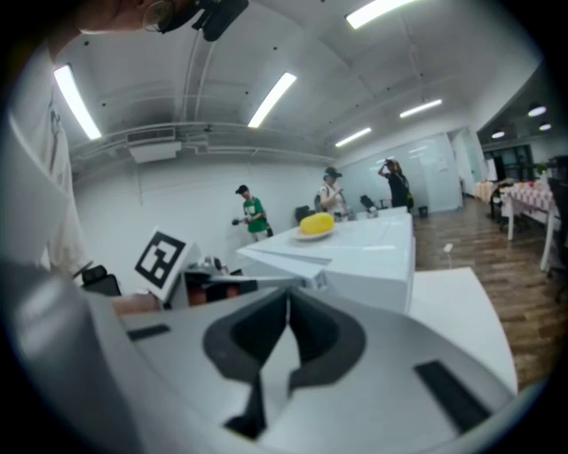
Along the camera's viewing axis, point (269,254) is 1 foot out.
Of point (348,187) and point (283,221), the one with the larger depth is point (348,187).
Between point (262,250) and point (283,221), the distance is 11 feet.
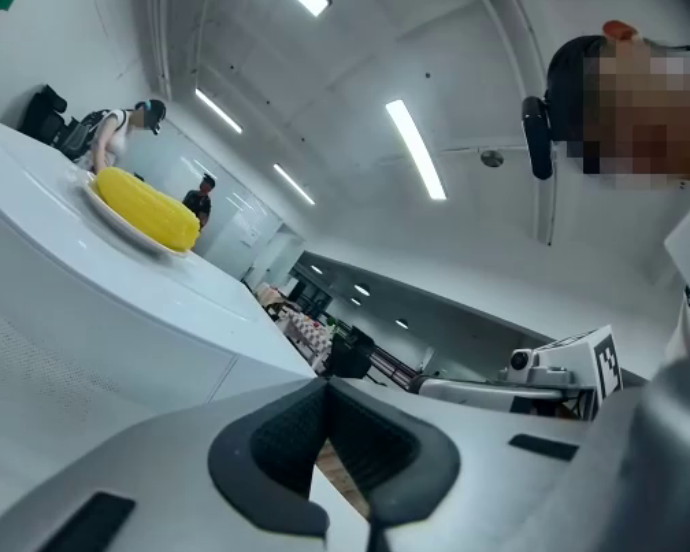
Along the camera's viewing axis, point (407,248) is 12 feet out.
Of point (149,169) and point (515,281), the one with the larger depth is point (149,169).
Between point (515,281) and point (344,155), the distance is 12 feet.
